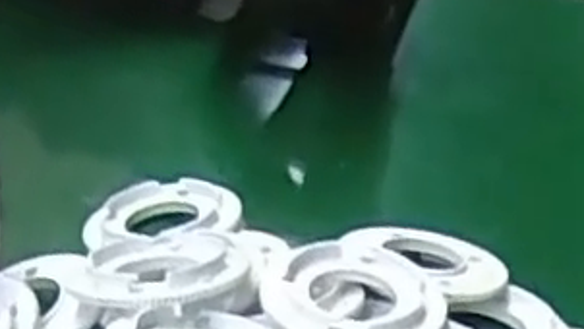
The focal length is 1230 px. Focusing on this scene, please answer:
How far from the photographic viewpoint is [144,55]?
0.449 meters

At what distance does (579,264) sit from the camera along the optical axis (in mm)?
650

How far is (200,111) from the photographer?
1.524 feet

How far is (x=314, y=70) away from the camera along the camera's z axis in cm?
45.6

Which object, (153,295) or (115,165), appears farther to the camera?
(115,165)

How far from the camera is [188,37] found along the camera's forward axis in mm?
437

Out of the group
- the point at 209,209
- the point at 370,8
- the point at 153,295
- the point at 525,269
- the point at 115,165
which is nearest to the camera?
the point at 153,295

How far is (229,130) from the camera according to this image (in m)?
0.471

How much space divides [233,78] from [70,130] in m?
0.083

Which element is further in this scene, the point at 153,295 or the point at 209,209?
the point at 209,209

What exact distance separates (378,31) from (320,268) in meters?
0.162

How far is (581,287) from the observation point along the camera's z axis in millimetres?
659

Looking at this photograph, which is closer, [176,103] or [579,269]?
[176,103]

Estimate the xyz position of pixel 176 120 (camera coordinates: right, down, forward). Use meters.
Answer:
(-0.045, -0.017, 0.474)

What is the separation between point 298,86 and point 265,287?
175 mm

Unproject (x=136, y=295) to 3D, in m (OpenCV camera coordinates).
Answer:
(-0.035, 0.029, 0.278)

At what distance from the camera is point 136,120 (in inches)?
18.82

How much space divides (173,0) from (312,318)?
0.590 feet

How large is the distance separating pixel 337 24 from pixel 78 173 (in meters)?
0.139

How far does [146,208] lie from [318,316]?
8.3 cm

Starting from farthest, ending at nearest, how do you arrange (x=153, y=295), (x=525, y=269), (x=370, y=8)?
1. (x=525, y=269)
2. (x=370, y=8)
3. (x=153, y=295)

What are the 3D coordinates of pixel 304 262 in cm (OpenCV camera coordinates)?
(0.3, 2.4, 30.8)

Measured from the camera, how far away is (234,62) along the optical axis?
43.9cm
